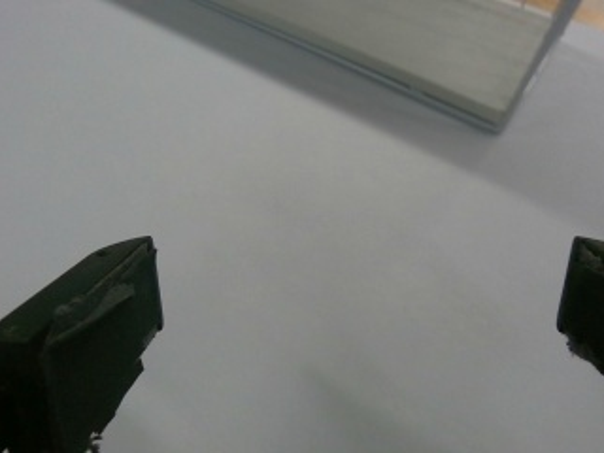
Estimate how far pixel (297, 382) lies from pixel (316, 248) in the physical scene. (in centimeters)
6.2 cm

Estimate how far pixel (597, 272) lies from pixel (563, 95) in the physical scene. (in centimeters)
26.0 cm

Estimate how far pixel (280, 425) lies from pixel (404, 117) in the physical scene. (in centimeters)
19.1 cm

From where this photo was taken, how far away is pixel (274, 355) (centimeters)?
16.3 cm

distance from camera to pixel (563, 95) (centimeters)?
27.8 cm

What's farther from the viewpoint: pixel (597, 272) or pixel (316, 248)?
Pixel (316, 248)

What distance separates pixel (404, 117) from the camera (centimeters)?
25.6 cm

